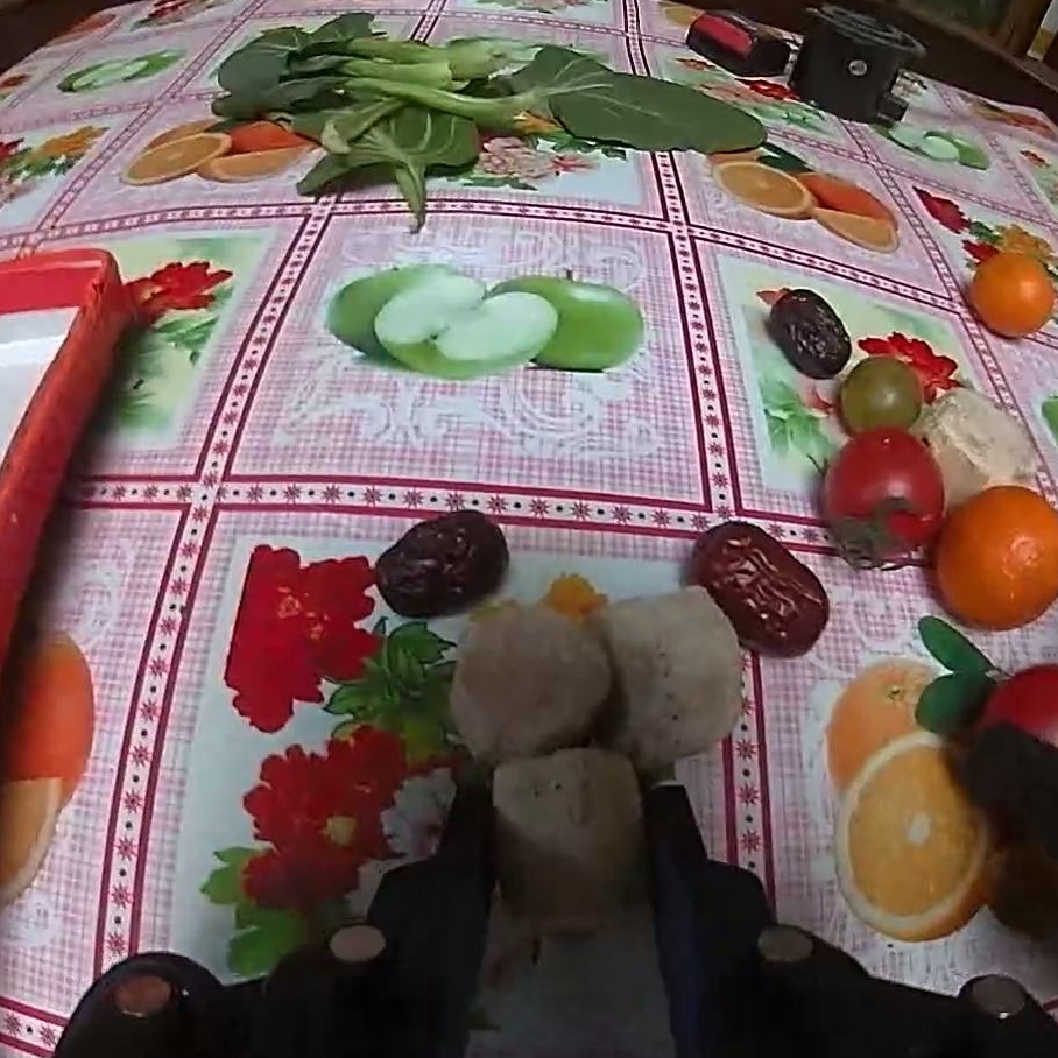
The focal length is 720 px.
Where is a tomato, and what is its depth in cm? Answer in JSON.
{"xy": [883, 495], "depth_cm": 14.5}
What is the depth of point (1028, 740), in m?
0.122
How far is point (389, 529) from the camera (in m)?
0.151
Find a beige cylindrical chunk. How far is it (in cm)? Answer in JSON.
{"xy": [566, 810], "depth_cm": 10.7}
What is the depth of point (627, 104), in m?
0.252
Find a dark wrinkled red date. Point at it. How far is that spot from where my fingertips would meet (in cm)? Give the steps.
Where the fingertips would meet: at (566, 809), depth ≈ 13.1 cm
Dark wrinkled red date: at (774, 600), depth ≈ 13.6 cm
Ahead = object depth − fingertip depth = 13.6 − 13.1 = 0.5 cm
Right of the fingertips ≈ 4.1 cm
Down from the fingertips ≈ -3.9 cm
Distance = √(ahead² + right² + down²) = √(0.5² + 4.1² + (-3.9)²) = 5.7 cm
